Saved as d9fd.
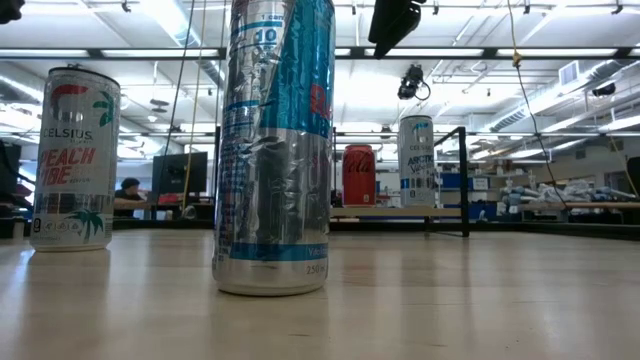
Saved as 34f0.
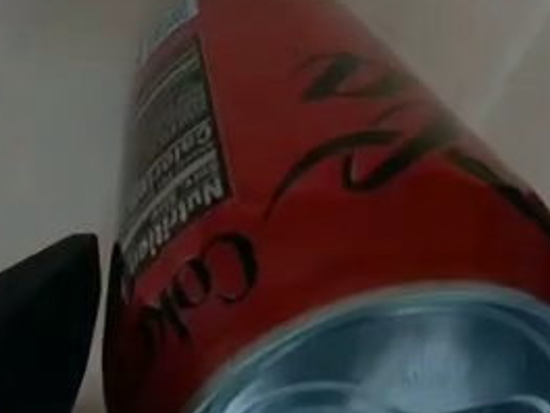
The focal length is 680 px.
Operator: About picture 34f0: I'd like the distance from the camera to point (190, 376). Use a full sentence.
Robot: Point (190, 376) sits 0.073 m from the camera.
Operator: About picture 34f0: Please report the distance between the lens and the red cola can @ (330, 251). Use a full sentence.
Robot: From where the picture was taken, the red cola can @ (330, 251) is about 0.073 m away.
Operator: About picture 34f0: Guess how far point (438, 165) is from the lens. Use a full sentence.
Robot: The depth of point (438, 165) is 0.081 m.
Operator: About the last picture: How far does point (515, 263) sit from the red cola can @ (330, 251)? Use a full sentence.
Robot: The 3D distance between the red cola can @ (330, 251) and point (515, 263) comes to 0.021 m.
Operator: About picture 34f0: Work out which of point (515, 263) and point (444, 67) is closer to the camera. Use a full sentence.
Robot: For point (515, 263) versus point (444, 67), closer to the camera is point (515, 263).
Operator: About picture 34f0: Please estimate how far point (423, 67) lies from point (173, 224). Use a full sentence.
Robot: distance from point (423, 67) to point (173, 224) is roughly 0.127 m
